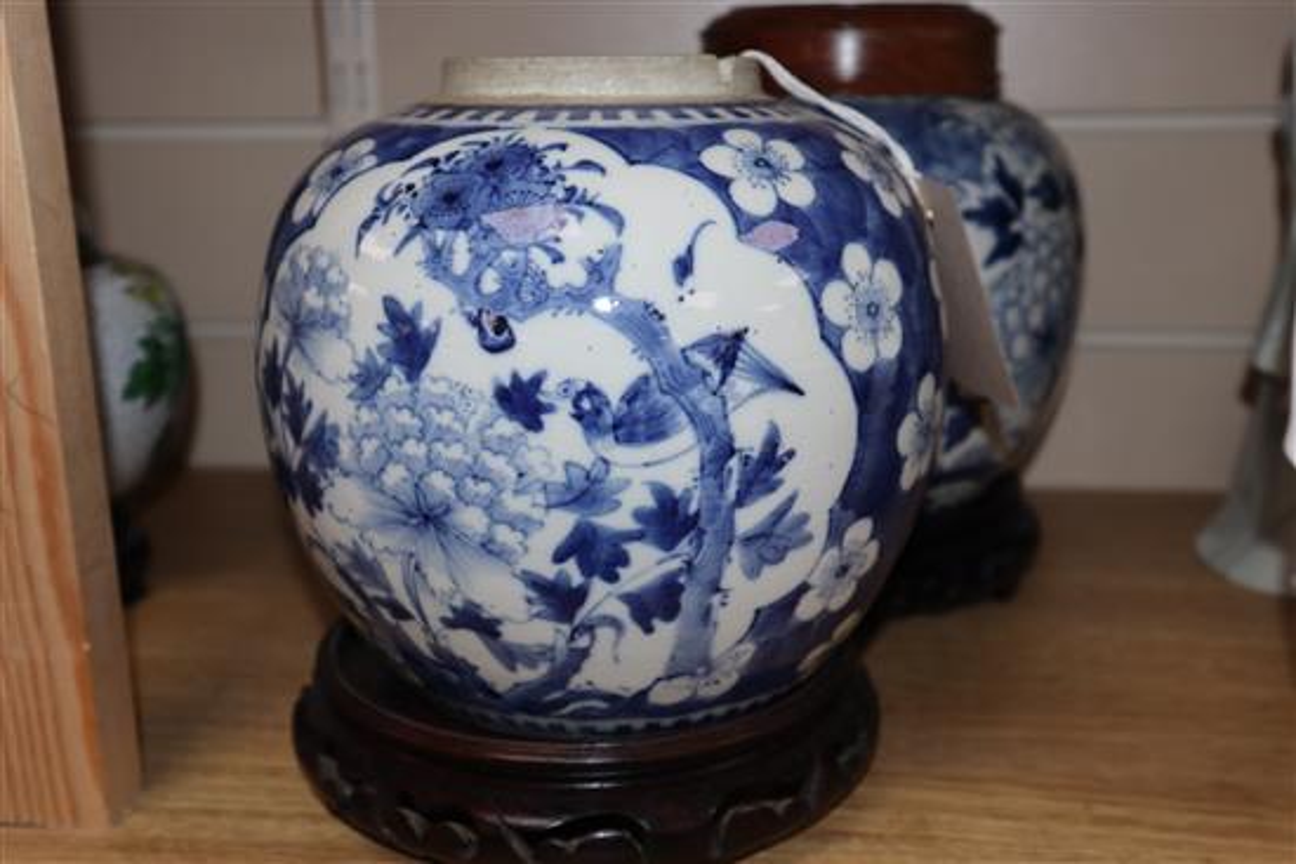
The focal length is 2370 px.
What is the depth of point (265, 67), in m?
1.004
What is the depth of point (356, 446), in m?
0.697
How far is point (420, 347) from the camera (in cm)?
68.1
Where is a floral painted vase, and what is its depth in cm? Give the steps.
Position in the image: (602, 387)
Edge pixels: (258, 340), (936, 434)
Apparent size = sqrt((936 - 258)^2 + (434 - 340)^2) = 684 px
True size: about 20.0 cm
Depth = focal length * true size / apparent size = 2370 * 20.0 / 684 = 69.3 cm
